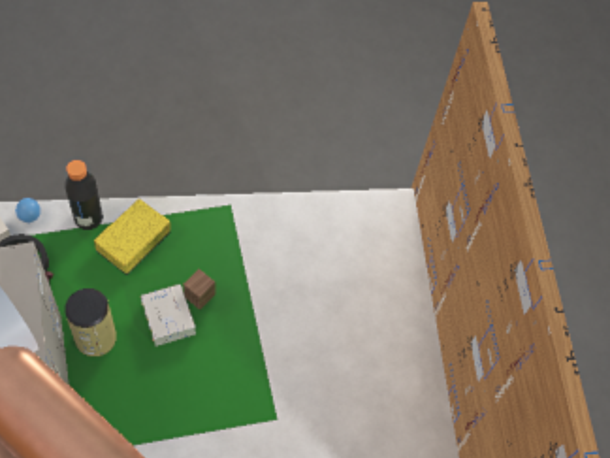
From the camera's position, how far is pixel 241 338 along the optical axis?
1.482m

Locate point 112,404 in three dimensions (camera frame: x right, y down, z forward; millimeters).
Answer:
(-303, 275, 1408)

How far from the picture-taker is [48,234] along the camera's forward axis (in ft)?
5.083

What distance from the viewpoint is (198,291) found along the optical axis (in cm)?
146.5

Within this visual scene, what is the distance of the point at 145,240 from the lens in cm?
151.7

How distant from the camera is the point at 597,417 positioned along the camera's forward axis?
2421mm

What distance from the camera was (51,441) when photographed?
0.666m

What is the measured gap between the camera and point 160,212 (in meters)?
1.591

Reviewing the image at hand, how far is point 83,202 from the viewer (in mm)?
1483

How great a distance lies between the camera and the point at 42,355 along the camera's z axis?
3.859 feet
